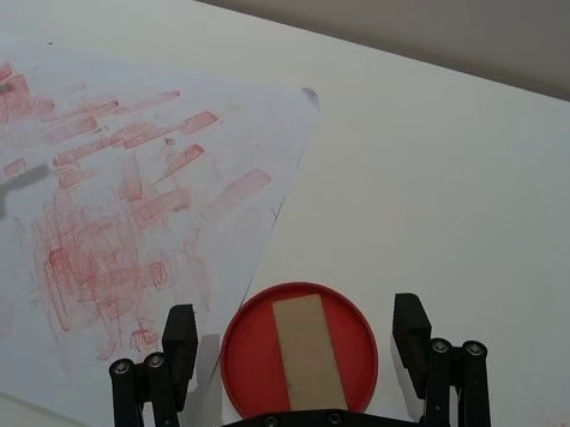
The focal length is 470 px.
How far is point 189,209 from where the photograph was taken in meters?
0.25

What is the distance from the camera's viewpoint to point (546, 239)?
0.772ft

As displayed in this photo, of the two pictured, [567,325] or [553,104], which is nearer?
[567,325]

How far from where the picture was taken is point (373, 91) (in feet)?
0.95

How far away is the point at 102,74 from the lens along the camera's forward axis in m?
0.31

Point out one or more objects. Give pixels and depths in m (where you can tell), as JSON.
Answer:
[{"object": "paper", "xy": [81, 180], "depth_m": 0.262}, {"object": "stamp", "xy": [307, 352]}]

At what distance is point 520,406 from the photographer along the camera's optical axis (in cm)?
19.4

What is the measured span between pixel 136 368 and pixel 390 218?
0.15m

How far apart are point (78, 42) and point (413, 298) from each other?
29.1cm

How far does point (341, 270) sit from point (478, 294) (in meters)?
0.06

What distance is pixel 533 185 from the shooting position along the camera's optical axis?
0.25 meters

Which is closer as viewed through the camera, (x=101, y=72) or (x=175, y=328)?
(x=175, y=328)

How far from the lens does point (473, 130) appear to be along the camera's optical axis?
268 millimetres

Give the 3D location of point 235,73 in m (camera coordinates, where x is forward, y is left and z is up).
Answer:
(0.305, 0.032, 0.092)

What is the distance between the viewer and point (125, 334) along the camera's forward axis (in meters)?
0.21

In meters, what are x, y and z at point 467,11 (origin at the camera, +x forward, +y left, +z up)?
(0.282, -0.111, 0.124)

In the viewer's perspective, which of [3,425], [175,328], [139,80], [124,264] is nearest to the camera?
[175,328]

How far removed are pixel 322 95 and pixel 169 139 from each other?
0.10m
